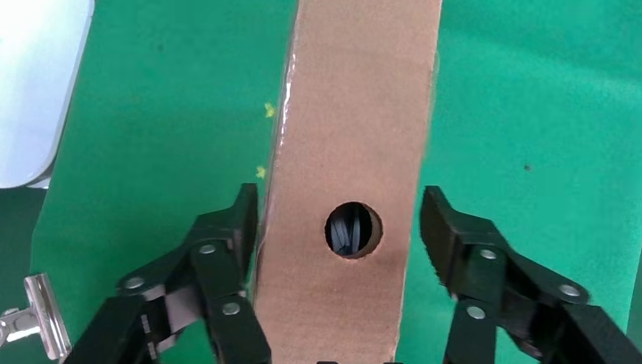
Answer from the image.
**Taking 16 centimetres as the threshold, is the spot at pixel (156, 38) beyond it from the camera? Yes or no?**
Yes

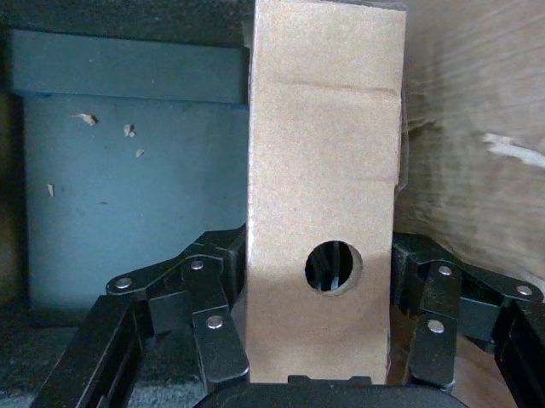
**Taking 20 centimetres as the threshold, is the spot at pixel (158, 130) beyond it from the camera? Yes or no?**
Yes

